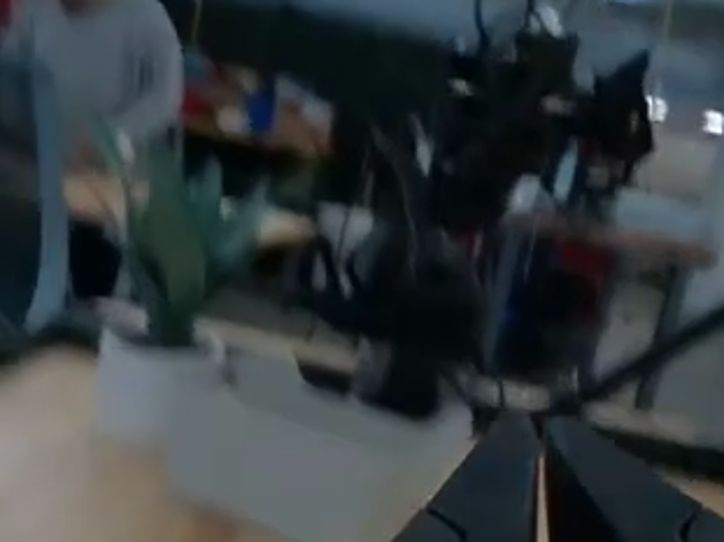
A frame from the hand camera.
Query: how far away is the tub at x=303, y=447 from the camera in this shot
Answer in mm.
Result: approximately 500 mm
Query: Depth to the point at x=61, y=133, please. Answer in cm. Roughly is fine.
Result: approximately 166 cm
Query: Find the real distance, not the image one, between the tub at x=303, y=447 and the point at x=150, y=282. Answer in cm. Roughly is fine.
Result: approximately 20 cm
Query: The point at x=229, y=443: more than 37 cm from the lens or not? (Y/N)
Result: Y
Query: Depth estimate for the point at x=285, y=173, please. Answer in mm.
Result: approximately 5025 mm
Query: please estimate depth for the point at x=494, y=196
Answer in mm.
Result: approximately 650 mm
